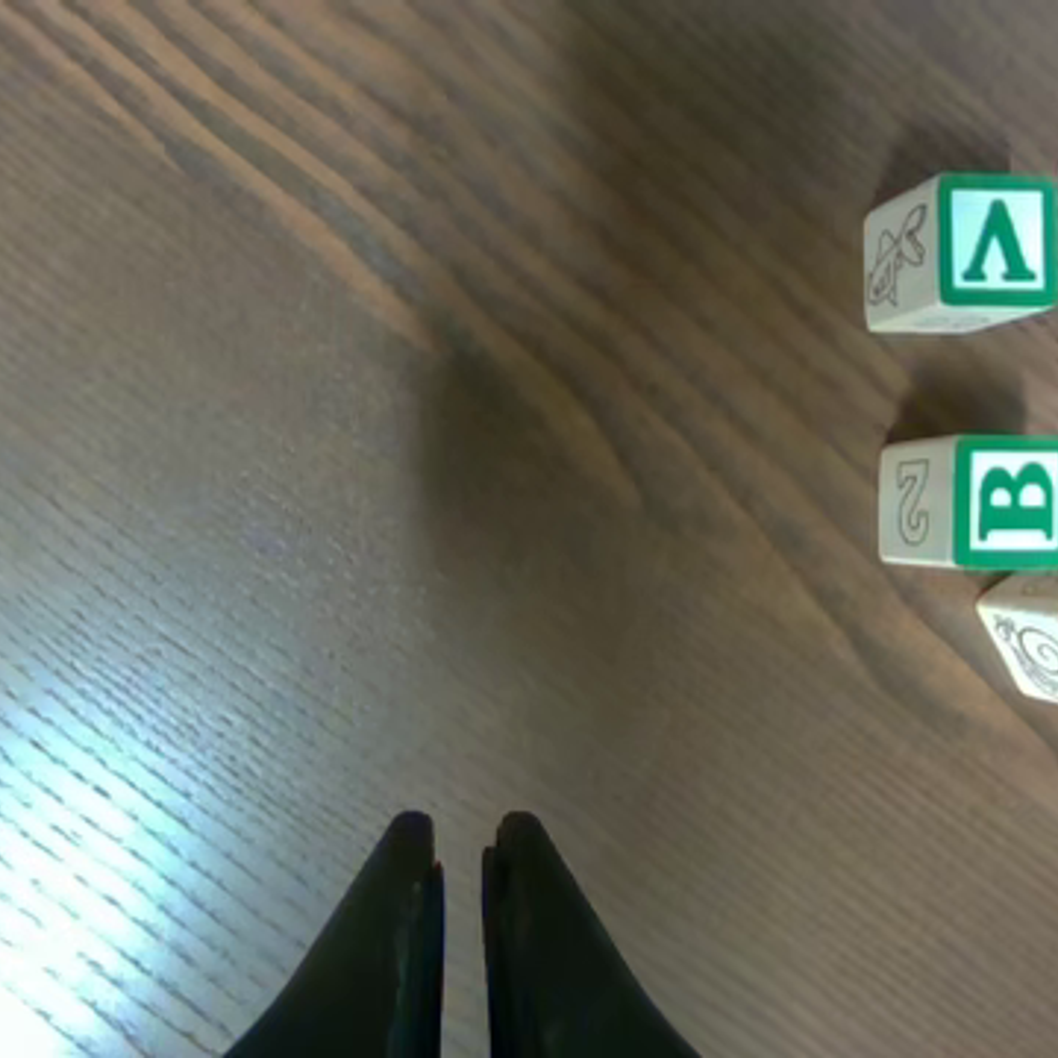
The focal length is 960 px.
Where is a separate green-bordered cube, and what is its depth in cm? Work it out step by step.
Location: (1012, 468)
Endpoints: (1013, 436), (1013, 568)
Size in the image = 568 - 436 = 132 px
True size: about 3.0 cm
Depth = focal length * true size / size in the image = 960 * 3.0 / 132 = 21.8 cm
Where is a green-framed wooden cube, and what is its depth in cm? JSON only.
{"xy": [965, 233], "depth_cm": 21.5}
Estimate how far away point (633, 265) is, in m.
0.24
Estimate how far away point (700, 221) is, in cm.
23.8
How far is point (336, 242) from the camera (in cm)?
22.6
